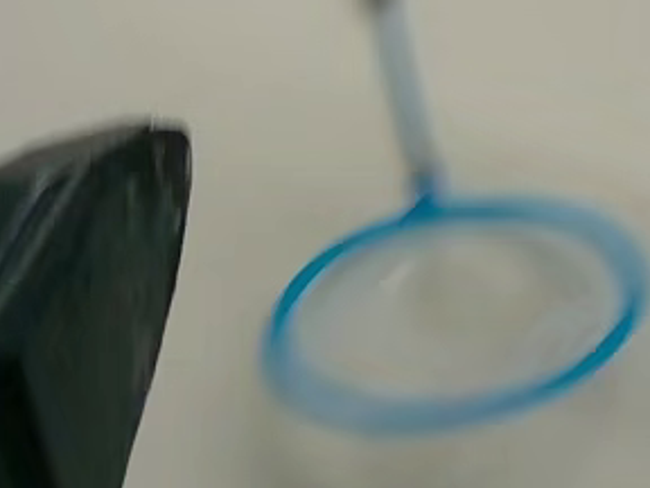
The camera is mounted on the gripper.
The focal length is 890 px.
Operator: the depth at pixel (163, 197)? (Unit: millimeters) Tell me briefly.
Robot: The distance from the camera to pixel (163, 197) is 95 mm.
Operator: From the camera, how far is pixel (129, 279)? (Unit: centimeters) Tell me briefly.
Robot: Measured from the camera, pixel (129, 279) is 8.3 cm away.
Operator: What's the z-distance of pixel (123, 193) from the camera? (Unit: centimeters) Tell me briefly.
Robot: From the lens, pixel (123, 193) is about 8.0 cm away.
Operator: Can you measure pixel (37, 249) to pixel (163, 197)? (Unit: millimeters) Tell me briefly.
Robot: The estimated distance from pixel (163, 197) to pixel (37, 249) is 28 mm.
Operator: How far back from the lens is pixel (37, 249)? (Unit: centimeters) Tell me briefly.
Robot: The distance between the lens and pixel (37, 249) is 6.7 cm.
